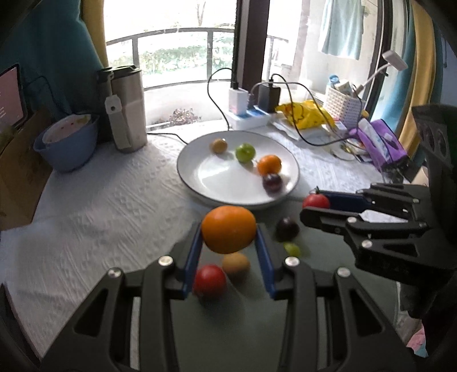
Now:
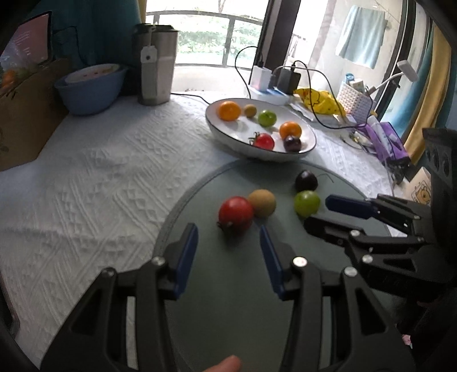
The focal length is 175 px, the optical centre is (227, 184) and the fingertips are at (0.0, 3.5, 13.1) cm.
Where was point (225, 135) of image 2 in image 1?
[194, 192]
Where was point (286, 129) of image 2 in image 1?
[265, 165]
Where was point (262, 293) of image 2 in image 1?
[246, 340]
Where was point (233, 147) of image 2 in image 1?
[205, 201]
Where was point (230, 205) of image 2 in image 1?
[203, 275]
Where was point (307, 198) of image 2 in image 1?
[287, 248]
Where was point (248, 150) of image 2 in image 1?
[219, 204]
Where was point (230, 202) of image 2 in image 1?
[203, 272]
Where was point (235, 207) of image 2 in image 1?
[208, 277]
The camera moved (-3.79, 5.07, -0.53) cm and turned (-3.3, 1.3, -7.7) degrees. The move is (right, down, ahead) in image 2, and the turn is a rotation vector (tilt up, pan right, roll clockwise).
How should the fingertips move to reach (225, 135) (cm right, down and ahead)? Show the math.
Same point in image 1: (194, 192)
Lens distortion: small
Without the rotation = (194, 192) rotated by (3.3, -1.3, 7.7) degrees = (190, 177)
Parallax in y = 177 − 135 = 42 px
Pixels from centre = 177 − 184 = -7 px
Depth = (focal length × move down − pixels from centre × move ahead) ÷ parallax = (175 × 5.07 − (-7) × (-0.53)) ÷ 42 = (887.25 − 3.71) ÷ 42 = 883.54 ÷ 42 = 21.0 cm
Right of the camera = (x − centre x) × depth ÷ focal length = (225 − 227) × 21.0 ÷ 175 = -0.2 cm
Down from the camera = (y − centre y) × depth ÷ focal length = (135 − 184) × 21.0 ÷ 175 = -5.9 cm
Offset = (right, down, depth) − fingertips = (-0.2, -5.9, 21.0) − (0.0, 3.5, 13.1) = (-0.2, -9.4, 7.9) cm
Between the fingers? no
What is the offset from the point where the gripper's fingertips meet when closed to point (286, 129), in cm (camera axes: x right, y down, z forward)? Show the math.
Same point in image 1: (265, 165)
Lens distortion: too large to triangulate
Depth ≈ 24.5 cm
Right of the camera ≈ 9.0 cm
Down from the camera ≈ -8.4 cm
Offset = (right, down, depth) − fingertips = (9.0, -8.4, 24.5) − (0.0, 3.5, 13.1) = (9.0, -11.9, 11.4) cm
Between the fingers? no
